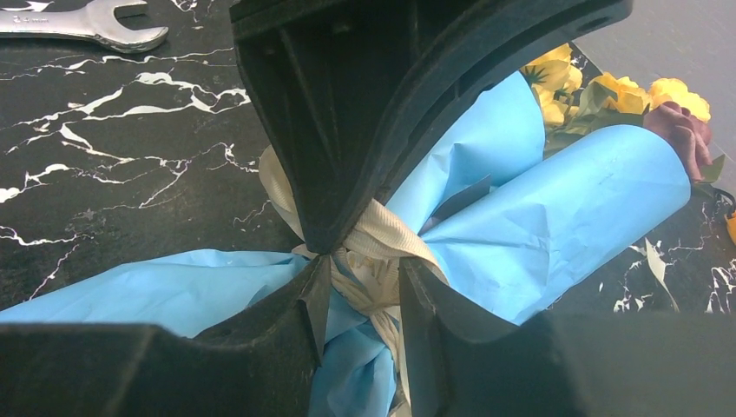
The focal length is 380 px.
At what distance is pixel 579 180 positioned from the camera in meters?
0.192

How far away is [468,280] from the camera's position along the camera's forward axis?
0.185 m

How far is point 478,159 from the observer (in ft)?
0.626

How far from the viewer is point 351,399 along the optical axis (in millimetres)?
146

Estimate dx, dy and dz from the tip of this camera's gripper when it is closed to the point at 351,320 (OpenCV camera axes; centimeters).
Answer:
(0.1, 2.6, 0.3)

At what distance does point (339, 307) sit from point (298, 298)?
0.060 meters

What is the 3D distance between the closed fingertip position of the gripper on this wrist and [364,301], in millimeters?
19

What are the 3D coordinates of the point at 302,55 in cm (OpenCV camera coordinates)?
(-1.9, -4.5, 10.8)

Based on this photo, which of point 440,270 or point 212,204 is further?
point 212,204

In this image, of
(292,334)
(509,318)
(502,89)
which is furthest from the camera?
(502,89)

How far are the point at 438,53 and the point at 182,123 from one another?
20.7 cm

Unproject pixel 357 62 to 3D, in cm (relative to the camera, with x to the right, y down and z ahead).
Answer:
(-0.3, -4.2, 10.5)

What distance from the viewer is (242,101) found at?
0.265 metres

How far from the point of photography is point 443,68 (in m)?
0.086

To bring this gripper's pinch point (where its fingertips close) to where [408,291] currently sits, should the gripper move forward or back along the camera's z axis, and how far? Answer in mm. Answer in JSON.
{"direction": "back", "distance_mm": 50}

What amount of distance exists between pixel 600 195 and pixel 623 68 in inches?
15.79

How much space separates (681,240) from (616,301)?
0.471ft

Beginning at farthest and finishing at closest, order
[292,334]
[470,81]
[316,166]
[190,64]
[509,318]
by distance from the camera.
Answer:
[190,64] → [509,318] → [316,166] → [470,81] → [292,334]

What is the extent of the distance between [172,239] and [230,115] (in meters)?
0.097

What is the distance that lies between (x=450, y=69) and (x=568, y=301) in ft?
0.839

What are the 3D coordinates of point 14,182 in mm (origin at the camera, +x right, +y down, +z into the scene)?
(-181, -15, 190)

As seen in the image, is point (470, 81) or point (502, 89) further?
point (502, 89)

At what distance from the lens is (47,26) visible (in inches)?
9.16

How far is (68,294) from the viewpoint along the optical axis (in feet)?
0.425

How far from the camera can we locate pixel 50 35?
233mm

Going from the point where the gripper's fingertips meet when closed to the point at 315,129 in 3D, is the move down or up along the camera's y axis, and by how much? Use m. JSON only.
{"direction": "up", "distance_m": 0.045}

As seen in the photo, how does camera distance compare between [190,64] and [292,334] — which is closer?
[292,334]
